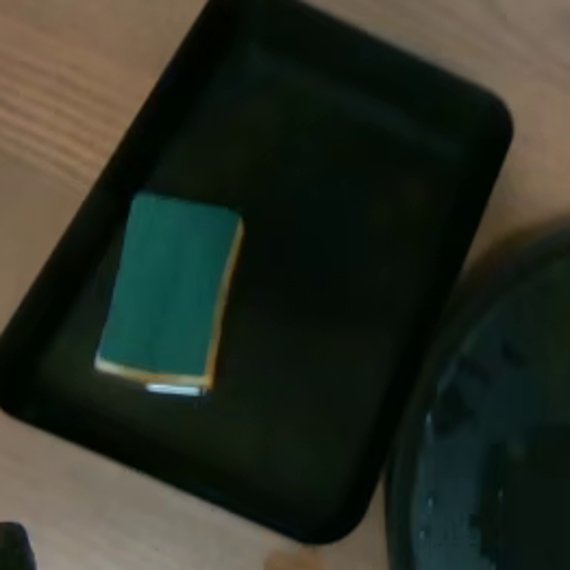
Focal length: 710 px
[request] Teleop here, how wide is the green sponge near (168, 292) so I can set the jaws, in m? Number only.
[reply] 0.054
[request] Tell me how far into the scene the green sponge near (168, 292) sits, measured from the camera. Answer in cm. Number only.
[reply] 34.6
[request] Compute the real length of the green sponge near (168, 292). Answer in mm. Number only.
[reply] 97
